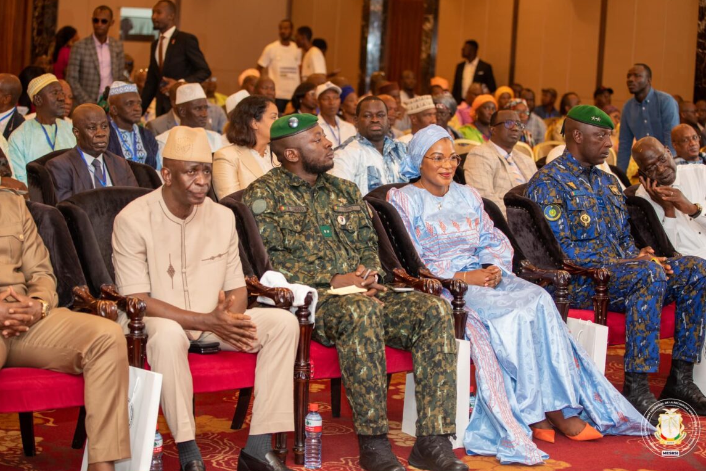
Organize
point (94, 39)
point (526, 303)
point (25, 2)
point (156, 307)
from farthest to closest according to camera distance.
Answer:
1. point (25, 2)
2. point (94, 39)
3. point (526, 303)
4. point (156, 307)

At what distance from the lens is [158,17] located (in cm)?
858

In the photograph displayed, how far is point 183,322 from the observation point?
343 cm

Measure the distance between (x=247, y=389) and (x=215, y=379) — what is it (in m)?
0.75

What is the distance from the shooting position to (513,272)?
15.4 ft

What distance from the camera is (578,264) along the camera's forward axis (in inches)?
187

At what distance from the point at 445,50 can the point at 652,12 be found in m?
3.13

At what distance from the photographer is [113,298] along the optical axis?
342cm

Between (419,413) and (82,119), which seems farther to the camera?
(82,119)

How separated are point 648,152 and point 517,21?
9419mm

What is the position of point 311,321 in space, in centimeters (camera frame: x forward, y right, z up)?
(366, -16, -33)

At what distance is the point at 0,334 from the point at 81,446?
0.83m

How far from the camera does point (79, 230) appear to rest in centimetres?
363

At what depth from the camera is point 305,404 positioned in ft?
12.1

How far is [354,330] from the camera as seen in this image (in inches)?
143

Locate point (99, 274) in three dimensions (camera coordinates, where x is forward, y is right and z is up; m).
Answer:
(3.58, -0.96, -0.15)

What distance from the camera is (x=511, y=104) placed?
8483 mm

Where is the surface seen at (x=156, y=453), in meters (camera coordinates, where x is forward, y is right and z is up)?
(3.30, -0.69, -0.76)

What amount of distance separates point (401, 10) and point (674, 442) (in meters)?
10.8

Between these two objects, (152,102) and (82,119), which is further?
(152,102)

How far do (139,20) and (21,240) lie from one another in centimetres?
1062

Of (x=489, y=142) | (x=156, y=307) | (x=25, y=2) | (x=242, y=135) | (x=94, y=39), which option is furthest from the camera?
(x=25, y=2)

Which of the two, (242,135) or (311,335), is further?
(242,135)
